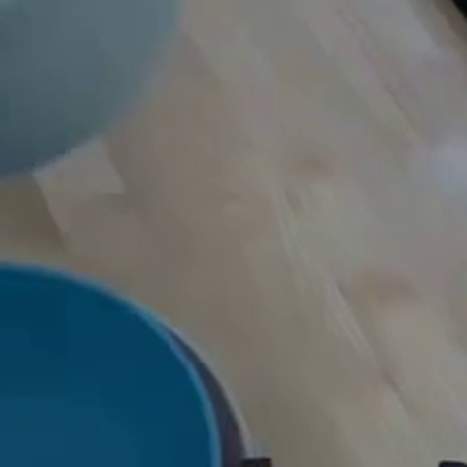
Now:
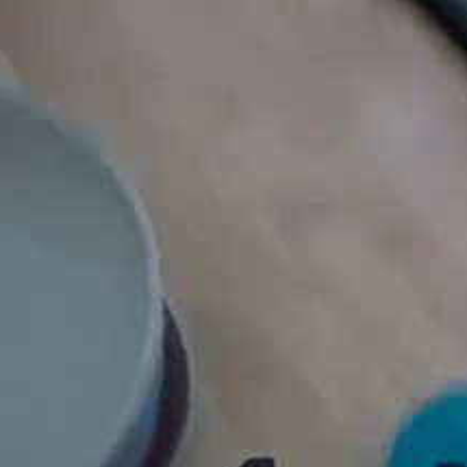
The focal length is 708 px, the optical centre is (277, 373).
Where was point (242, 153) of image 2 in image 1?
[319, 224]
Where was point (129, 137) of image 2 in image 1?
[204, 201]
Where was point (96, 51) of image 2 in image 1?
[179, 107]
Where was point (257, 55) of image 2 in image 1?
[342, 121]
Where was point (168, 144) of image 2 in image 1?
[243, 210]
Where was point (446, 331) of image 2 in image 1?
out of view
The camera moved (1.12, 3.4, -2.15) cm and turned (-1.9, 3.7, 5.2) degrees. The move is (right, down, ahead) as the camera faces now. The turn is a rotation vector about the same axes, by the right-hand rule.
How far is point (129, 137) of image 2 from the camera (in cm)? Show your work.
Match in image 1: (204, 201)
Lens distortion: small
Corrected for the turn = (204, 201) rotated by (1.9, -3.7, -5.2) degrees = (140, 184)
Parallax in y = 184 - 137 = 47 px
Pixels from centre = 184 - 373 = -189 px
Depth = (focal length · move down - pixels from centre · move ahead) / parallax = (708 · 3.4 - (-189) · (-2.15)) / 47 = (2407.2 - 406.35) / 47 = 2000.85 / 47 = 42.6 cm
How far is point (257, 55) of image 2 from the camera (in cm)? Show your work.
Match in image 1: (342, 121)
Lens distortion: small
Corrected for the turn = (342, 121) rotated by (1.9, -3.7, -5.2) degrees = (272, 92)
Parallax in y = 92 - 55 = 37 px
Pixels from centre = 92 - 373 = -281 px
Depth = (focal length · move down - pixels from centre · move ahead) / parallax = (708 · 3.4 - (-281) · (-2.15)) / 37 = (2407.2 - 604.15) / 37 = 1803.05 / 37 = 48.7 cm
